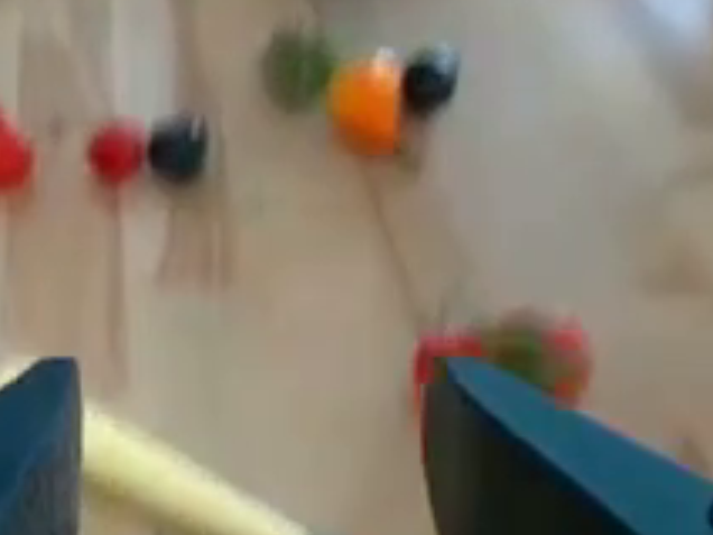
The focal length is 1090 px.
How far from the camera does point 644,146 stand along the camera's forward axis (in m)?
0.473

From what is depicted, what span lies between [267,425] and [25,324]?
3.57 inches

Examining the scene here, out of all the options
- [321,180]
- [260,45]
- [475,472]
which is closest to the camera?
[475,472]

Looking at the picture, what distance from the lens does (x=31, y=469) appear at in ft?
0.255

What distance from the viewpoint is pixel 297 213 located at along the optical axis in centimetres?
41.9

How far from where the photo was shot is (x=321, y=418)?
35.1 cm

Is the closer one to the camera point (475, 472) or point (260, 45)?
point (475, 472)

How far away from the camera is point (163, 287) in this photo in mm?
382

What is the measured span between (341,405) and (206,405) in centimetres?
4.3

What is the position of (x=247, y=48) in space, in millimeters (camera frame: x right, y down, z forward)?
(-51, -100, 494)

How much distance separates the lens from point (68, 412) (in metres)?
0.091

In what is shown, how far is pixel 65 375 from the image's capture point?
0.097 meters

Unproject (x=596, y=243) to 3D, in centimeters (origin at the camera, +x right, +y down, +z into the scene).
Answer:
(8.6, -0.9, 42.6)

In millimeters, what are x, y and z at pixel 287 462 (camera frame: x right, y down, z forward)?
(-22, 59, 337)

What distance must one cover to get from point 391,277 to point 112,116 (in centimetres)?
14.1

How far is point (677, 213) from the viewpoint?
44.5 centimetres

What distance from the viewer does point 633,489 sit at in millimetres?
81

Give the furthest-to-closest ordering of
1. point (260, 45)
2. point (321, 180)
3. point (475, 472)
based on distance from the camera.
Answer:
point (260, 45), point (321, 180), point (475, 472)

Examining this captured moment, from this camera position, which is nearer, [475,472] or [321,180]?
[475,472]

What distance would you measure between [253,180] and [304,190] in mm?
20

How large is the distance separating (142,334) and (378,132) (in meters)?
0.136

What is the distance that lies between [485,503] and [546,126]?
394 mm
